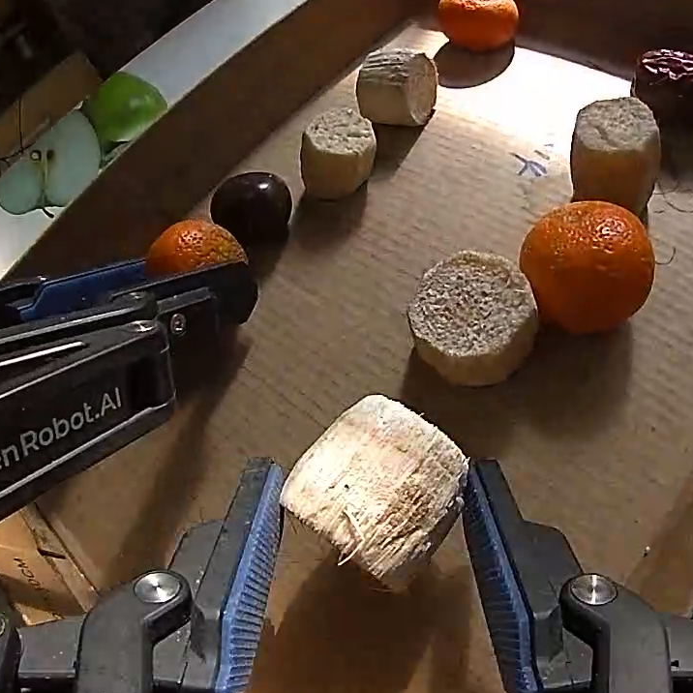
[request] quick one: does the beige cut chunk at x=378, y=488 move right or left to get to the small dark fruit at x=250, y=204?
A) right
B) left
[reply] B) left
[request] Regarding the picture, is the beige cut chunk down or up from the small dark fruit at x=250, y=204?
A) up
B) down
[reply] B) down
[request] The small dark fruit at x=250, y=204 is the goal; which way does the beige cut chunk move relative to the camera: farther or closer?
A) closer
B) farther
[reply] B) farther
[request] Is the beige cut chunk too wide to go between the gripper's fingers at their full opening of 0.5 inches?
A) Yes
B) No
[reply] A) Yes
